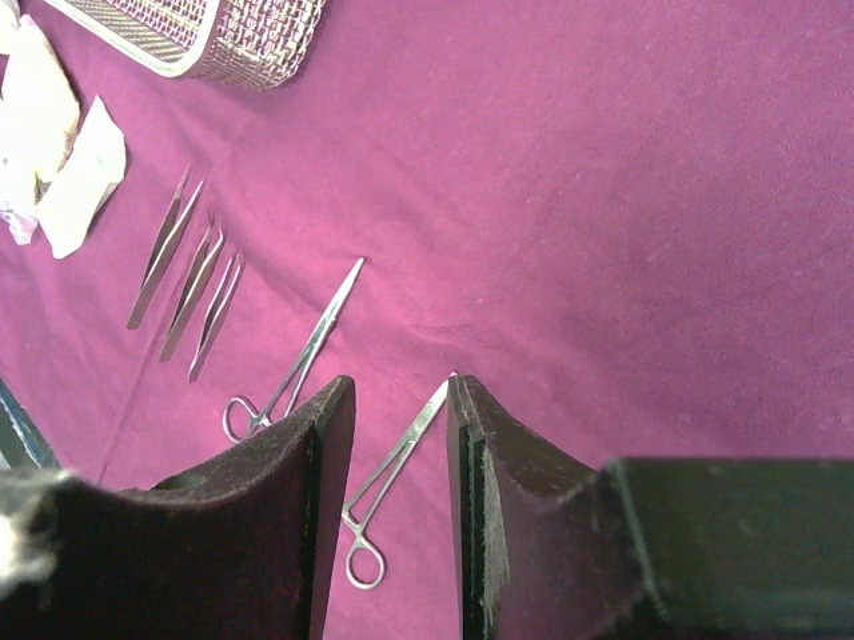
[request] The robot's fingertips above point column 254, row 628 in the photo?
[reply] Yes
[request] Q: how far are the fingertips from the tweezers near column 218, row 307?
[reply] 22.8 cm
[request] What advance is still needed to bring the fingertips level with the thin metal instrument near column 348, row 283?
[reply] 11.3 cm
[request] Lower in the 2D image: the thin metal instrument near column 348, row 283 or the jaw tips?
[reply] The jaw tips
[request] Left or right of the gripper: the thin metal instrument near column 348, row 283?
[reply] Left
